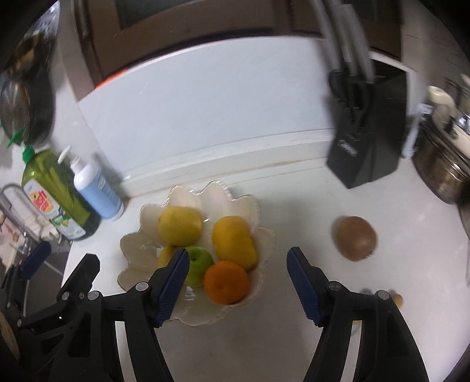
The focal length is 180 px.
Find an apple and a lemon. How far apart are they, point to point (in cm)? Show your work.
Apple: at (199, 264), depth: about 19.1 cm
Lemon: at (179, 225), depth: about 22.3 cm
Gap in the image plane: about 5.1 cm
Depth gap = 22.3 - 19.1 = 3.2 cm
Distance = sqrt(gap in the image plane^2 + depth gap^2) = sqrt(5.1^2 + 3.2^2) = 6.0 cm
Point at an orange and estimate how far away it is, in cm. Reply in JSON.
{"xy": [226, 282], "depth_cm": 16.6}
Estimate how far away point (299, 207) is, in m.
0.284
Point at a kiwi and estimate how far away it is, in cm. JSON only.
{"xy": [356, 239], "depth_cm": 18.4}
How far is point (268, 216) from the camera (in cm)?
28.2
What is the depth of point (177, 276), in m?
0.088
